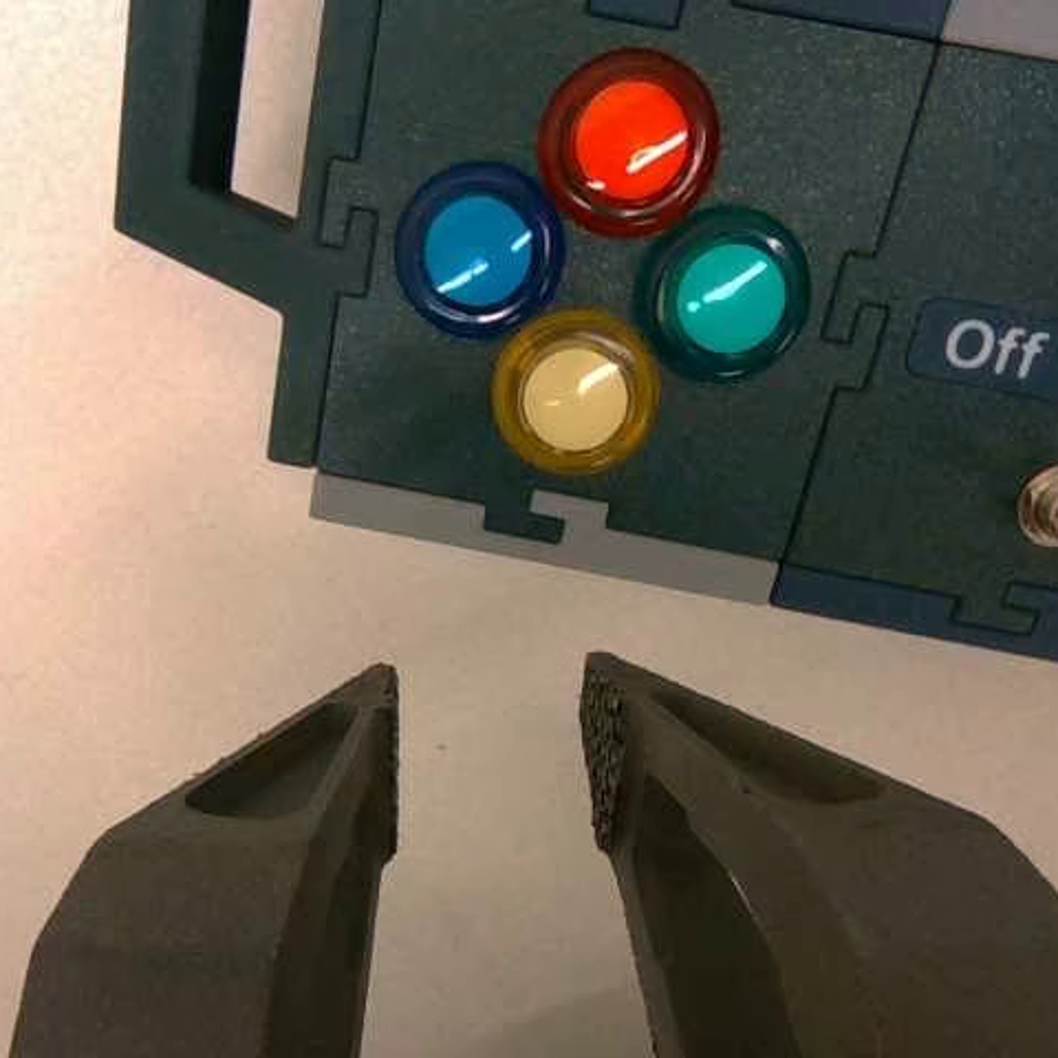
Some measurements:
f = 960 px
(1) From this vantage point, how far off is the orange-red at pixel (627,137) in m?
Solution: about 0.167 meters
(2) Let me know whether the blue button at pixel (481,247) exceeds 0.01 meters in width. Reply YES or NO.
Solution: YES
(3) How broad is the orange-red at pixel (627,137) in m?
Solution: about 0.032 meters
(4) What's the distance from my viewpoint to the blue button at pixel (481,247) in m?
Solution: about 0.174 meters
